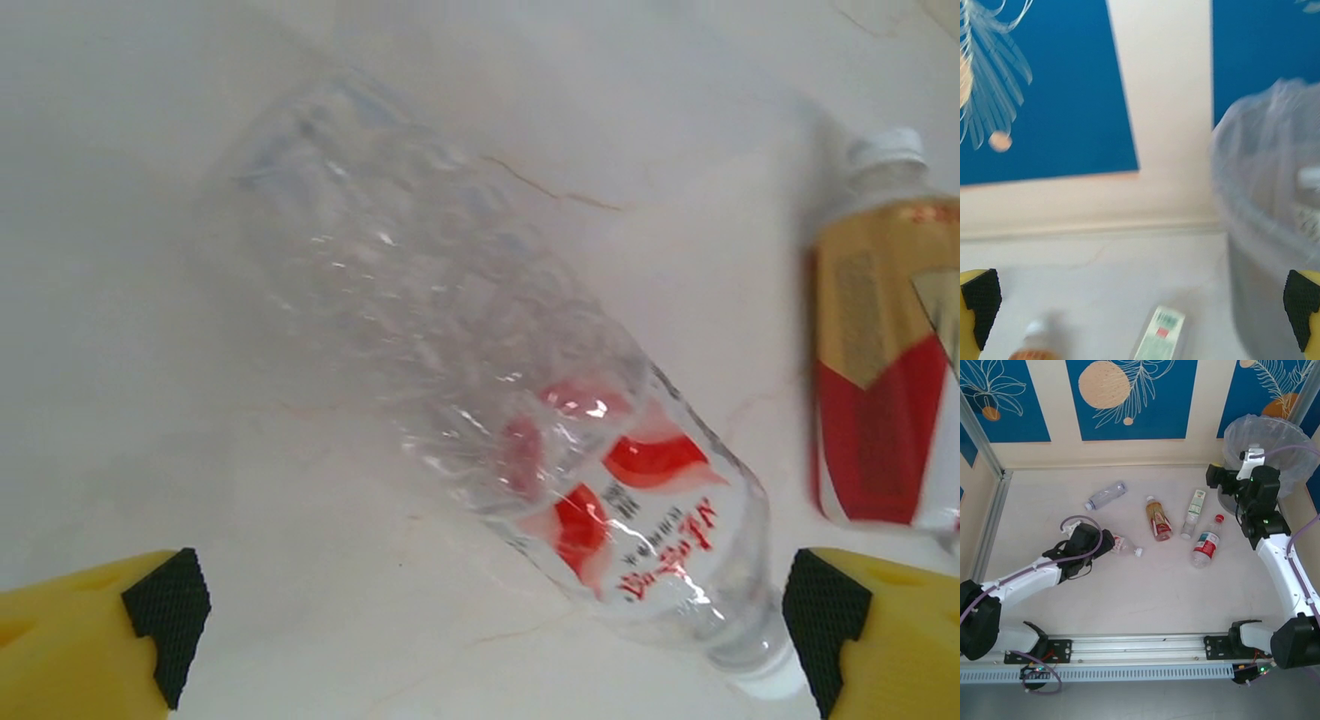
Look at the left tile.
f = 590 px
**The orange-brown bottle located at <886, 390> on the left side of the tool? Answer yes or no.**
No.

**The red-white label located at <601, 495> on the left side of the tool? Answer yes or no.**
No.

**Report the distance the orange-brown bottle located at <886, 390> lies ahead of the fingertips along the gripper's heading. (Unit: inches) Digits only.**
6

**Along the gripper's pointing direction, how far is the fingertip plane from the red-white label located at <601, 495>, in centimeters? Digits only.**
5

